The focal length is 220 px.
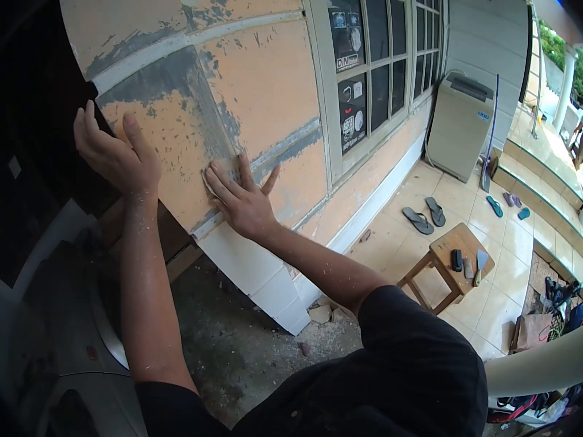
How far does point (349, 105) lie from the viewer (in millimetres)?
716

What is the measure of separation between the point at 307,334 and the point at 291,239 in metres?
1.253

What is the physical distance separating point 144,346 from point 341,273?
0.355 metres

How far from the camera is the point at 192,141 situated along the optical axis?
315mm

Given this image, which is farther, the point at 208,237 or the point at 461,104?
the point at 461,104

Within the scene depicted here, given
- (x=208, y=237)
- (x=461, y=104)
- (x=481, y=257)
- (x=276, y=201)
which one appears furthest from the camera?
(x=461, y=104)

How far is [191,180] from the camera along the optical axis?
0.350 meters

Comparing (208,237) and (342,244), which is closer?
(208,237)

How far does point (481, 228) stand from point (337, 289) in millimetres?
1786

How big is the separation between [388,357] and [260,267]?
47.7 cm

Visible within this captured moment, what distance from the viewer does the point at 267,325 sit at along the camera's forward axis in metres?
1.474

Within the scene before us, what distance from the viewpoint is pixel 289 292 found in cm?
90.4

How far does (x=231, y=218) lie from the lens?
1.307ft

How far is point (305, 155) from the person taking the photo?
0.646 metres

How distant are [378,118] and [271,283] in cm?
84.4

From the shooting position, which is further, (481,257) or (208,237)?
(481,257)

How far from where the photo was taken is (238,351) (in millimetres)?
1358

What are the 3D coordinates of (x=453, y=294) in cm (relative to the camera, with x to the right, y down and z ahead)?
(73.5, 34.5, 77.0)

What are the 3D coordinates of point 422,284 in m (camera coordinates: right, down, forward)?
(0.766, 0.386, 1.104)

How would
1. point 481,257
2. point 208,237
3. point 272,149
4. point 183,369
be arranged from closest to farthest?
point 183,369 < point 208,237 < point 272,149 < point 481,257

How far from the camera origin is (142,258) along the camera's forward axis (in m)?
0.245

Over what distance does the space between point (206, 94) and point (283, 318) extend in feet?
3.289

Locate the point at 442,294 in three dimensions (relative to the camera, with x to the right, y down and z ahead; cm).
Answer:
(99.3, 50.0, 116.7)
